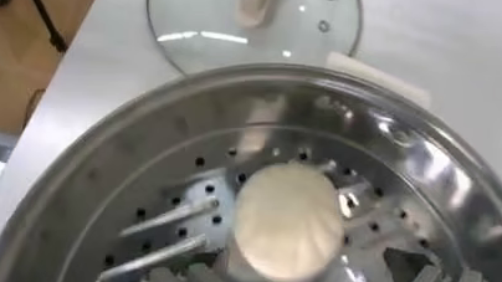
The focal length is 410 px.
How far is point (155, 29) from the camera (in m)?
0.51
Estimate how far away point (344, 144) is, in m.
0.31
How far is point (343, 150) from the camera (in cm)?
31.0
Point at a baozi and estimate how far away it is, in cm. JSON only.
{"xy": [285, 221], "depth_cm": 24.9}
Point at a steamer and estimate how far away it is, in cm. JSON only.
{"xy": [55, 221], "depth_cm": 22.8}
